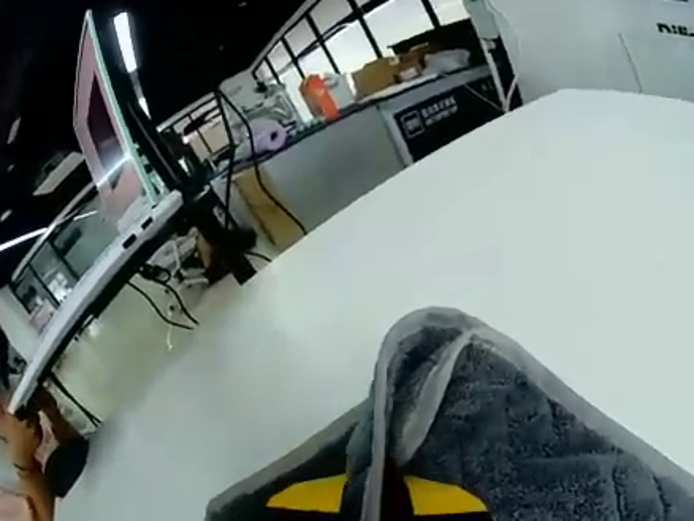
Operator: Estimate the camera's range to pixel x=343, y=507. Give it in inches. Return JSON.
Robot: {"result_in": 3.0}
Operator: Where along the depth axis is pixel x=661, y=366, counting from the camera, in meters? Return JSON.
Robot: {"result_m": 0.097}
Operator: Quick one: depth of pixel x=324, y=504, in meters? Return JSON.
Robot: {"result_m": 0.077}
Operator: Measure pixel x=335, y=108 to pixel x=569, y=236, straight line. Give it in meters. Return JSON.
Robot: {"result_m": 1.913}
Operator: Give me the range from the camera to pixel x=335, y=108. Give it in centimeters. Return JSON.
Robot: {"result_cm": 187.0}
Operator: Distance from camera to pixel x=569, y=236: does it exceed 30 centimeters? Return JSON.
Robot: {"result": false}
